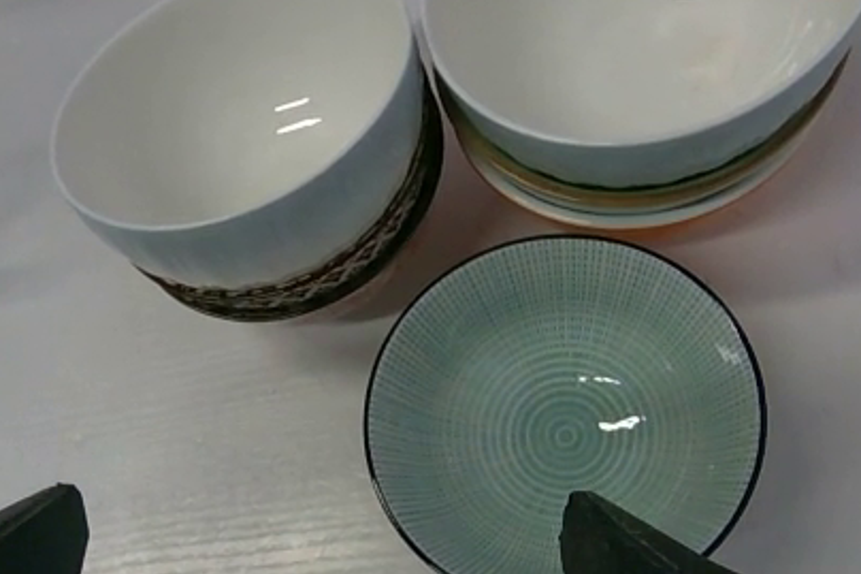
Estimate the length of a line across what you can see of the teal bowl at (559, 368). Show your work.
True size ≈ 11.0 cm
Edge pixels: (379, 491), (746, 342)
Size in pixels = sqrt((746 - 379)^2 + (491 - 342)^2) = 396 px
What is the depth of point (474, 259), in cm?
25.5
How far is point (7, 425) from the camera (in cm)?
36.4
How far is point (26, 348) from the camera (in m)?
0.372
